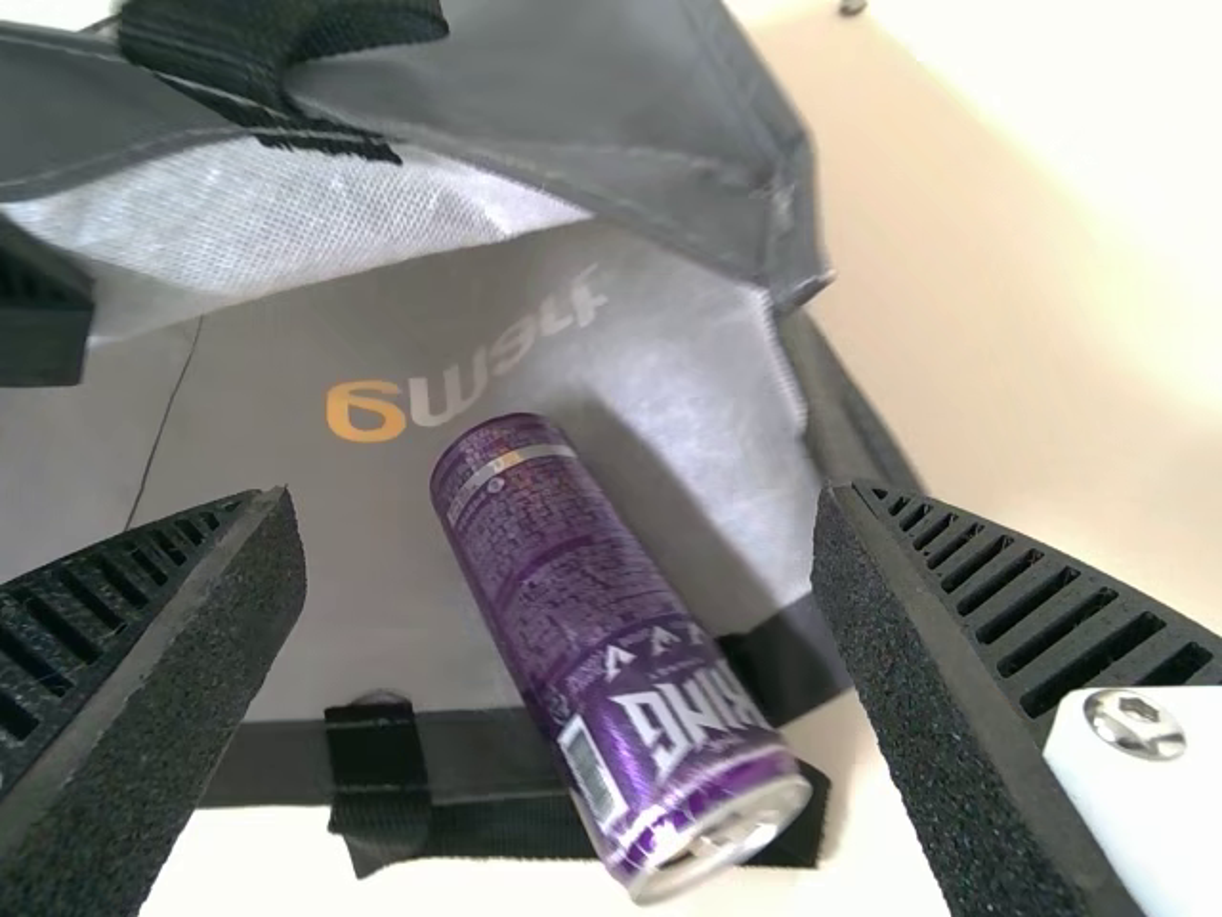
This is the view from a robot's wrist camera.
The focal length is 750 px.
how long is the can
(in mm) 173
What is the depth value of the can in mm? 223
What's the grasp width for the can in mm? 59
